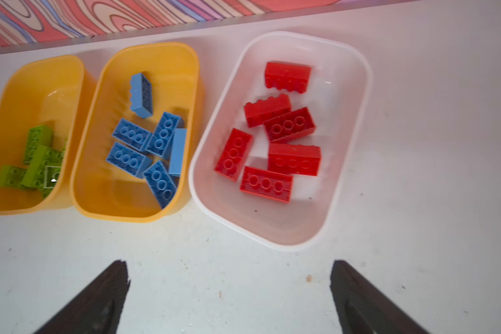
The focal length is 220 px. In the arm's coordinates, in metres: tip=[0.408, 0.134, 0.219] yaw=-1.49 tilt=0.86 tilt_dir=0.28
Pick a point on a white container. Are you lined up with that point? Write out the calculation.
White container: pixel (283, 225)
Where the gripper would land, going straight down: (260, 249)
Offset right in the picture ≈ 0.031 m
Offset up in the picture ≈ 0.027 m
Picture right, in the arm's axes = (cos(yaw), sin(yaw)) = (cos(-1.49), sin(-1.49)) = (0.081, -0.997)
Picture up, in the arm's axes = (-sin(yaw), cos(yaw)) = (0.997, 0.081)
Move = offset right × picture right + offset up × picture up = 0.031 × (0.081, -0.997) + 0.027 × (0.997, 0.081) = (0.029, -0.029) m
Target = tip + move = (0.408, 0.134) + (0.029, -0.029) = (0.437, 0.105) m
Length of the move = √(0.029² + (-0.029)²) = 0.041 m
Lined up (within 0.02 m)? 0.041 ≥ 0.02, so no
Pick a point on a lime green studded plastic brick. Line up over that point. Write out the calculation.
Lime green studded plastic brick: pixel (47, 155)
Where the gripper would land, going straight down: (260, 249)
Offset right in the picture ≈ -0.338 m
Offset up in the picture ≈ 0.134 m
Picture right, in the arm's axes = (cos(yaw), sin(yaw)) = (cos(-1.49), sin(-1.49)) = (0.081, -0.997)
Picture up, in the arm's axes = (-sin(yaw), cos(yaw)) = (0.997, 0.081)
Move = offset right × picture right + offset up × picture up = -0.338 × (0.081, -0.997) + 0.134 × (0.997, 0.081) = (0.106, 0.348) m
Target = tip + move = (0.408, 0.134) + (0.106, 0.348) = (0.514, 0.482) m
Length of the move = √(0.106² + 0.348²) = 0.364 m
Lined up already (within 0.02 m)? 0.364 ≥ 0.02, so no
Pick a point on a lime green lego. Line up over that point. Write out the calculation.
Lime green lego: pixel (10, 176)
Where the gripper would land, going straight down: (260, 249)
Offset right in the picture ≈ -0.380 m
Offset up in the picture ≈ 0.099 m
Picture right, in the arm's axes = (cos(yaw), sin(yaw)) = (cos(-1.49), sin(-1.49)) = (0.081, -0.997)
Picture up, in the arm's axes = (-sin(yaw), cos(yaw)) = (0.997, 0.081)
Move = offset right × picture right + offset up × picture up = -0.380 × (0.081, -0.997) + 0.099 × (0.997, 0.081) = (0.068, 0.387) m
Target = tip + move = (0.408, 0.134) + (0.068, 0.387) = (0.476, 0.521) m
Length of the move = √(0.068² + 0.387²) = 0.393 m
Lined up already (within 0.02 m)? 0.393 ≥ 0.02, so no
